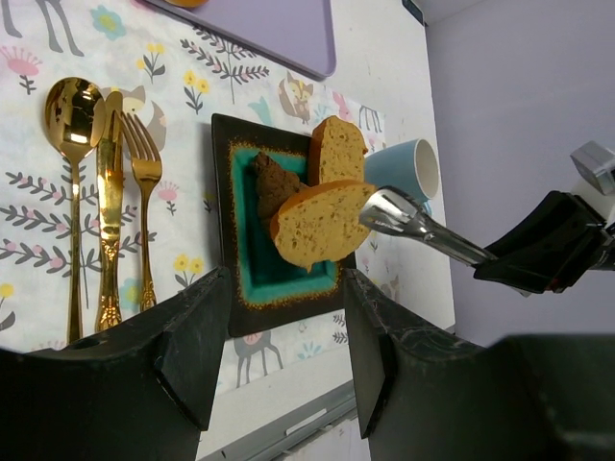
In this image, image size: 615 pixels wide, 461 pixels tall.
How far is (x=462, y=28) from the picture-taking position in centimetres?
85.0

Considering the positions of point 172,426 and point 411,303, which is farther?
point 411,303

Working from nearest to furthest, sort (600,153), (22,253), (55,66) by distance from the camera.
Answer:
(22,253) → (55,66) → (600,153)

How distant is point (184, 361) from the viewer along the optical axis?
9.3cm

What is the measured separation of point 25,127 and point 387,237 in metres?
0.49

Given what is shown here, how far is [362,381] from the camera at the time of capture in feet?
0.33

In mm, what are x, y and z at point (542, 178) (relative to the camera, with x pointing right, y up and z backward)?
(490, 113, -755)

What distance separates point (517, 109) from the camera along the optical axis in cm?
78.2

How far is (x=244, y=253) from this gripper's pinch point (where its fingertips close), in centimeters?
22.5

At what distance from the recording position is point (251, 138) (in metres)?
0.38

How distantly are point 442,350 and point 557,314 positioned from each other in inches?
33.02

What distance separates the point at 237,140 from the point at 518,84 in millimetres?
696

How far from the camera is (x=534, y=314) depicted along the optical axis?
0.77 m

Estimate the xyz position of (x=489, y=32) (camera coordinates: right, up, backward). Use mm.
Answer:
(414, 441, -815)

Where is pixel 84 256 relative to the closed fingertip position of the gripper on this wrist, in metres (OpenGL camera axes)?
(-0.151, 0.000, -0.121)

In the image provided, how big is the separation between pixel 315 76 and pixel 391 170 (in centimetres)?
16.2

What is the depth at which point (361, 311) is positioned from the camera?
3.97 inches

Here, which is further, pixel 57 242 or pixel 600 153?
pixel 600 153

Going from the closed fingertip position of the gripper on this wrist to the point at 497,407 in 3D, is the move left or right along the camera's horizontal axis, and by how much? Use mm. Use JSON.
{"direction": "right", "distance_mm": 25}

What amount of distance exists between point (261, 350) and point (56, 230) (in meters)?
0.22

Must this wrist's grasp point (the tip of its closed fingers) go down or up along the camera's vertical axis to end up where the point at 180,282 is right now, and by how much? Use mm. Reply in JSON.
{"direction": "down", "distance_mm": 25}

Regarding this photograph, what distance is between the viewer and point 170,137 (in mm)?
332

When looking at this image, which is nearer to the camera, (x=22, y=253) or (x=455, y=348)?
(x=455, y=348)

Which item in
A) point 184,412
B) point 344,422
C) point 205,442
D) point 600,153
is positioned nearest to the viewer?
point 184,412

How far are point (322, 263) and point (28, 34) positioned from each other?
34.3cm

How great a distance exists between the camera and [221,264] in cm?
34.2

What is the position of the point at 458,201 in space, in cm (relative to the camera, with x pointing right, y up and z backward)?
(36.2, 7.5, -85.9)
